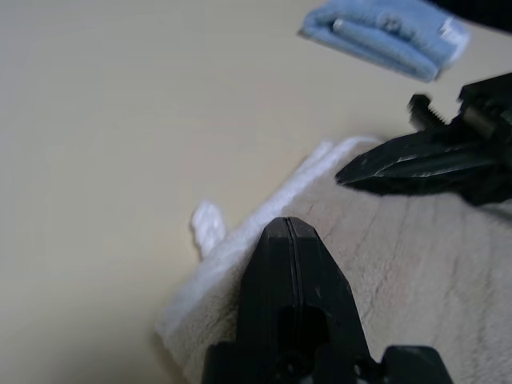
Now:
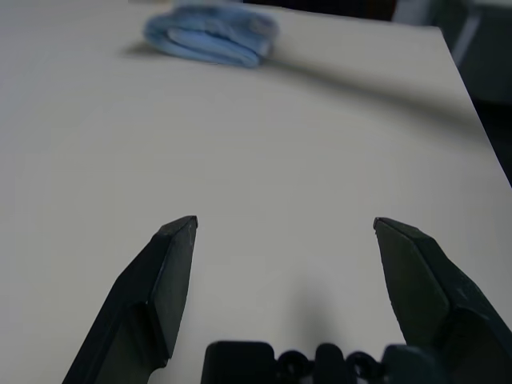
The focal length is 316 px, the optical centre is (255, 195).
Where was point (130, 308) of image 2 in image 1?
on the gripper
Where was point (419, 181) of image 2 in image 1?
out of view
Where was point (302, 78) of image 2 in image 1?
hidden
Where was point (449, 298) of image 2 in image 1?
on the gripper
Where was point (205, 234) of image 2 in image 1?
hidden
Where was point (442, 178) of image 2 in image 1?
out of view
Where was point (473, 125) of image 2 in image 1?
out of view
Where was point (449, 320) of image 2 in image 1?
on the gripper
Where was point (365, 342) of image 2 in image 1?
out of view
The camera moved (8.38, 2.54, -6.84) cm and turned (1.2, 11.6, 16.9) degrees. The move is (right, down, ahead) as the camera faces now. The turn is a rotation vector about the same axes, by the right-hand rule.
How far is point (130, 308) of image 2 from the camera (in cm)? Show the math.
Match in image 1: it moves with the camera, so can't triangulate
Depth ≈ 7.3 cm
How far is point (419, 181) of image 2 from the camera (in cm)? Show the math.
Match in image 1: out of view, so can't triangulate
Depth ≈ 28.4 cm
